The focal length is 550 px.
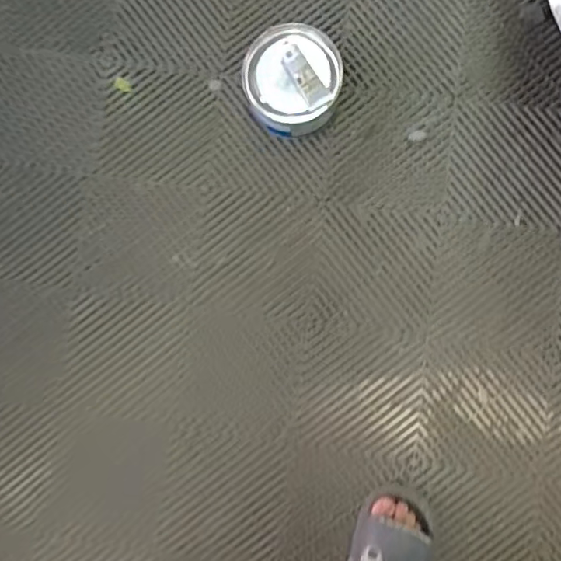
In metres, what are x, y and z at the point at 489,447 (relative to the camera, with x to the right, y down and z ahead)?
(0.342, 0.274, 0.906)

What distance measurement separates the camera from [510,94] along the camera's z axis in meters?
0.92

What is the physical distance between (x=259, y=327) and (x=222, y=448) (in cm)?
21.8

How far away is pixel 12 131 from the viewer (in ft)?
2.80

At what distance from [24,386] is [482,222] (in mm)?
827

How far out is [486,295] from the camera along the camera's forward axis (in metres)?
0.92

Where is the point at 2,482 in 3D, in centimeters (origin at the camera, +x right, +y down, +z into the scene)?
(-47.8, 34.8, 95.1)

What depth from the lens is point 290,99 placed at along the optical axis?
82.8cm

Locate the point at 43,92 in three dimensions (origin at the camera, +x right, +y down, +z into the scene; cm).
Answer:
(-37.2, -29.5, 86.6)

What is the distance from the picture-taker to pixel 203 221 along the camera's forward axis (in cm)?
90.0

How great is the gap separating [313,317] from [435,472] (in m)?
0.32

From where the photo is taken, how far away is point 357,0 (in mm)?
910

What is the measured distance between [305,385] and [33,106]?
62.1 centimetres

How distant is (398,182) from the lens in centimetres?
91.8

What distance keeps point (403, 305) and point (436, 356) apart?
99 millimetres

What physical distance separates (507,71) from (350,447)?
67.9cm

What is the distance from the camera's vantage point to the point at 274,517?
92.9 cm

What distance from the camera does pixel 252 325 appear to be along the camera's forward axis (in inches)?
35.73
